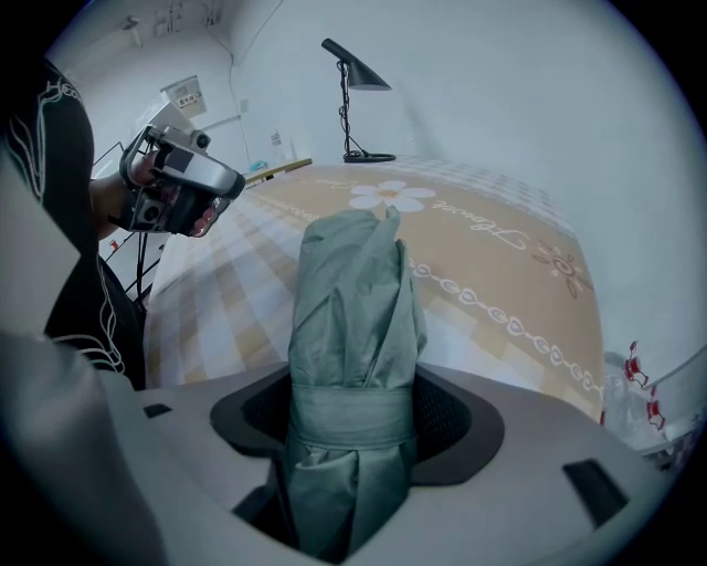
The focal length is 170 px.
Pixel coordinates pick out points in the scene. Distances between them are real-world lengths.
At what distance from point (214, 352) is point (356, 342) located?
0.150 meters

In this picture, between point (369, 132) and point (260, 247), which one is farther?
point (369, 132)

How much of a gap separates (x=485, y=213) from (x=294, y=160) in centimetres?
151.1

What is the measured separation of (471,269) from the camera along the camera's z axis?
16.3 centimetres

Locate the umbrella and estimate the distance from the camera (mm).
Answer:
(355, 310), 89 mm

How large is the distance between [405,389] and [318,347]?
2.13 inches

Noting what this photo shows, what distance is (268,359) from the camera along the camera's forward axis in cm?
12.2

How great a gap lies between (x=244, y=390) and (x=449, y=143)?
869 mm

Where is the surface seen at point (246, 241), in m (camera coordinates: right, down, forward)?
(-0.188, -0.069, 0.261)

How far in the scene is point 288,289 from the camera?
172mm

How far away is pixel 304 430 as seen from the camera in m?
0.070

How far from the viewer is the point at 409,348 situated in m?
0.087

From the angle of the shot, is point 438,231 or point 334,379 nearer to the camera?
point 334,379

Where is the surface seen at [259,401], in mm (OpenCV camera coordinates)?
(-45, 58, 63)

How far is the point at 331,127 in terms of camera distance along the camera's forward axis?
2.744ft

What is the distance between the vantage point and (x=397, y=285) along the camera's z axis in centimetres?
9.7

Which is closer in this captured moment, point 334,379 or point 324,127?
point 334,379

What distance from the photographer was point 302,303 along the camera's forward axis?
97mm
